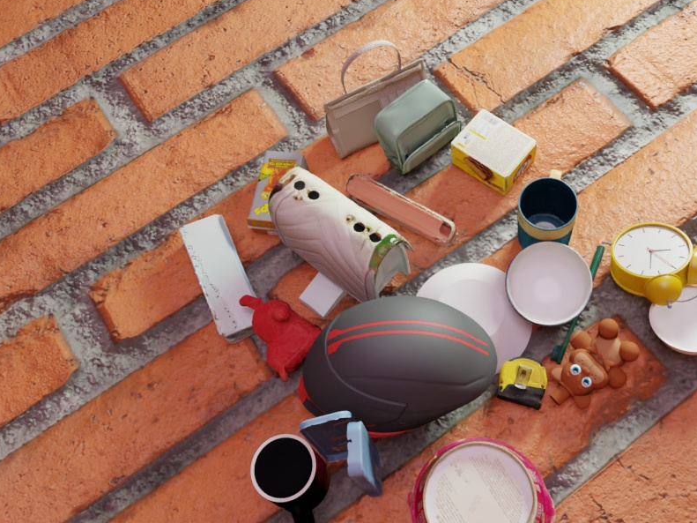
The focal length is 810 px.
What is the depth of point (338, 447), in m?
0.941
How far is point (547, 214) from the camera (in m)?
1.123
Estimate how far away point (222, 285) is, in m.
1.173
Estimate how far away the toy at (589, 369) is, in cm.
107.8
